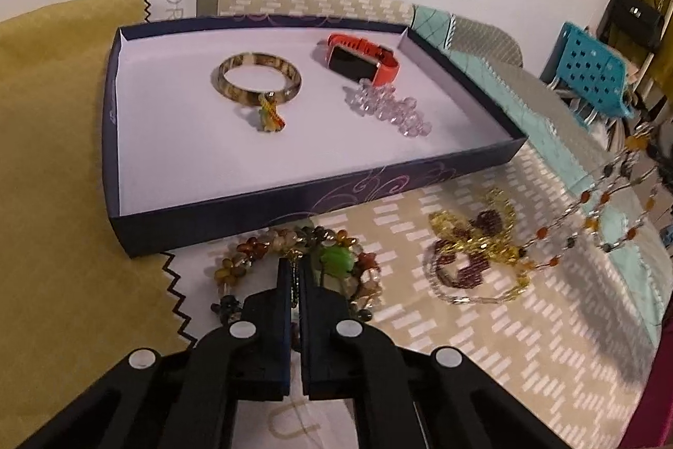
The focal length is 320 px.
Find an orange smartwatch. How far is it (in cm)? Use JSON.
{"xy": [355, 58], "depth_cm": 24.3}
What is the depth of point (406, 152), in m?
0.208
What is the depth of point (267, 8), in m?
0.308
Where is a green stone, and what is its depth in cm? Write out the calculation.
Position in the image: (338, 261)
Edge pixels: (319, 255), (352, 267)
Span in pixels = √((352 - 319)² + (267 - 255)²) = 35 px
Actual span ≈ 1.6 cm
Distance = focal length · actual span / span in pixels = 320 · 1.6 / 35 = 14.6 cm
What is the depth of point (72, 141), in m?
0.167
